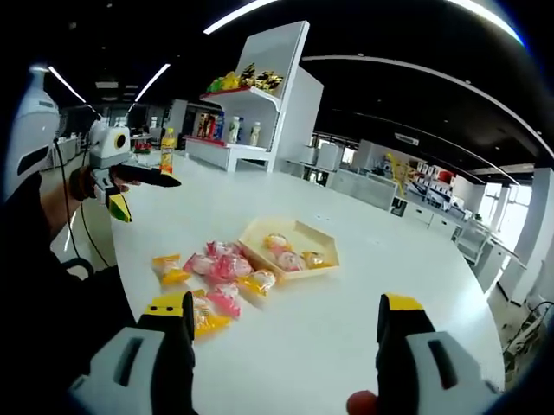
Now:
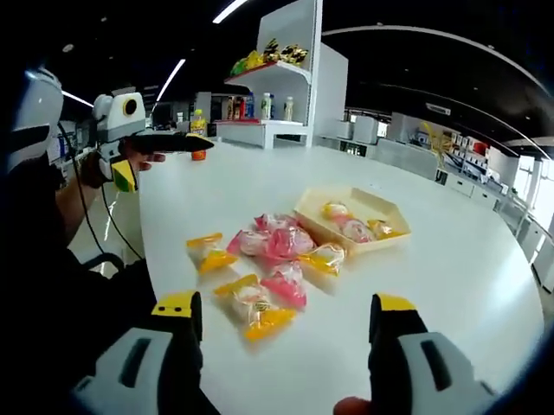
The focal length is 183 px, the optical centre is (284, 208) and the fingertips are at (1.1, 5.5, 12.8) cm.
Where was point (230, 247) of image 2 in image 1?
[186, 267]
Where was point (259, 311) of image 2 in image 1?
[203, 316]
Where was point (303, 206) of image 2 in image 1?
[248, 236]
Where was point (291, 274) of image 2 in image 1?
[229, 291]
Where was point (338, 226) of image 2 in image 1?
[275, 255]
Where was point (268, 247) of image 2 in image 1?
[214, 269]
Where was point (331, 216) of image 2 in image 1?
[269, 247]
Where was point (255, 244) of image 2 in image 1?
[205, 266]
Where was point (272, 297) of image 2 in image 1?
[214, 307]
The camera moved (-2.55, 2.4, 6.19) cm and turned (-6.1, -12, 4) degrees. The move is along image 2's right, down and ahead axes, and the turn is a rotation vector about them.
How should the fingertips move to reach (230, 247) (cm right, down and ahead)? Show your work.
In image 1: (186, 267)
Lens distortion: too large to triangulate
Estimated depth ≈ 22.0 cm
Right of the camera ≈ -6.8 cm
Down from the camera ≈ 5.0 cm
Offset = (right, down, depth) - fingertips = (-6.8, 5.0, 22.0) - (1.1, 5.5, 12.8) = (-7.9, -0.5, 9.2) cm
Is that point where the fingertips would close? no
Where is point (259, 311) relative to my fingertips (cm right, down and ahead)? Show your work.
In image 1: (203, 316)
Lens distortion: too large to triangulate
Estimated depth ≈ 13.8 cm
Right of the camera ≈ -2.2 cm
Down from the camera ≈ 8.9 cm
Offset = (right, down, depth) - fingertips = (-2.2, 8.9, 13.8) - (1.1, 5.5, 12.8) = (-3.3, 3.4, 1.0) cm
Is that point where the fingertips would close? no
